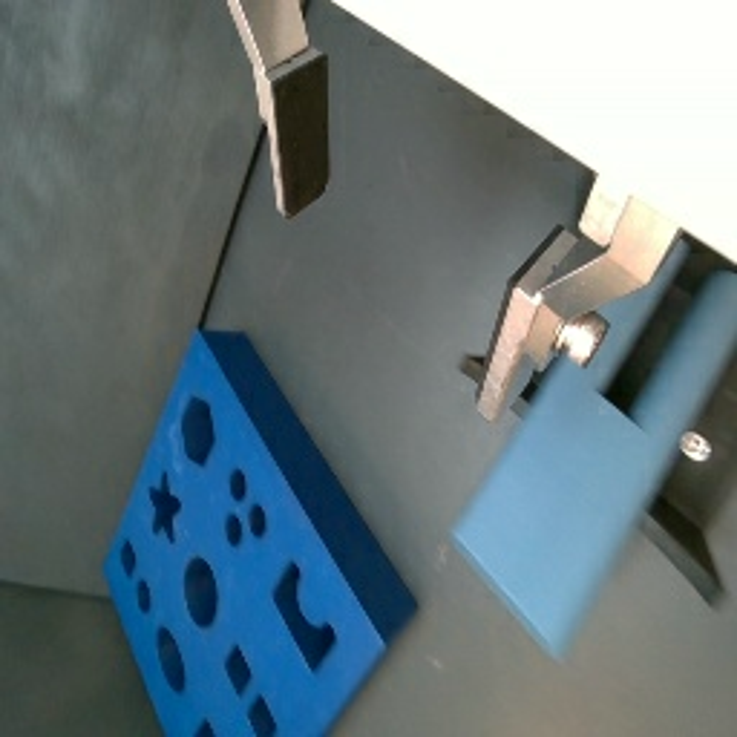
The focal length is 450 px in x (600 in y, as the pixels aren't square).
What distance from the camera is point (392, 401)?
1.053 ft

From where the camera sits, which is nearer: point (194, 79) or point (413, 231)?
point (413, 231)

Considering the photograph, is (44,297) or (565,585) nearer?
(565,585)

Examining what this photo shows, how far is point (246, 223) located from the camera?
39.9 centimetres

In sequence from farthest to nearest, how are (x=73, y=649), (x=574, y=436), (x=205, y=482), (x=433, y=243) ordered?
1. (x=73, y=649)
2. (x=205, y=482)
3. (x=433, y=243)
4. (x=574, y=436)

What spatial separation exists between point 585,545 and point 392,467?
163mm

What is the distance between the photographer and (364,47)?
0.332 metres

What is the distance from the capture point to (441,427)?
0.988ft

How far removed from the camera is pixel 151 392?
43.8 cm

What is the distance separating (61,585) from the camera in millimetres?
492

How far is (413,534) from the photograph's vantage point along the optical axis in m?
0.313

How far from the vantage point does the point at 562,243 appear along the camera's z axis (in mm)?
111

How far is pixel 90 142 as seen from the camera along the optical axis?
358 millimetres

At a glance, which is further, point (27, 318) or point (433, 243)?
point (27, 318)

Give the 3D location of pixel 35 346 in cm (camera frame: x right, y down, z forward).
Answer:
(-29.1, -1.7, 40.1)

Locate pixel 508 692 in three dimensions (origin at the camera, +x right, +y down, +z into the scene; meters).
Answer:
(0.092, 0.150, 0.278)

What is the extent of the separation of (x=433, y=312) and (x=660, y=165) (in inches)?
9.50

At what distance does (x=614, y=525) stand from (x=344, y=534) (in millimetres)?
181

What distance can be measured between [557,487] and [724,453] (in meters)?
0.103

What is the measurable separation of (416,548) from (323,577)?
0.066 metres

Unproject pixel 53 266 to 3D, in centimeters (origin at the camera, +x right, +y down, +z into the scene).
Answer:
(-26.2, -6.8, 38.2)

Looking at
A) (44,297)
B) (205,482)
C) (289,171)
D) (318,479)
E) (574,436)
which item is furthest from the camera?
(44,297)

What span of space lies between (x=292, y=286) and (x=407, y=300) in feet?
0.348
